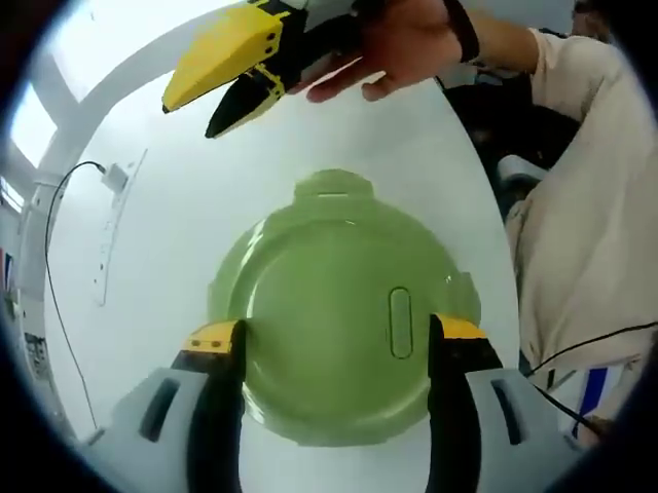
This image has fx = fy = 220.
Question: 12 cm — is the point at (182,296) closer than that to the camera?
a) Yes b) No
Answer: b

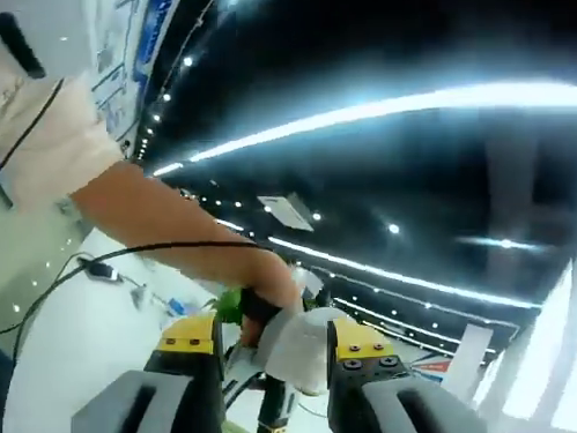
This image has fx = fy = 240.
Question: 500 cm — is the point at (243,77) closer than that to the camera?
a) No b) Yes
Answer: b

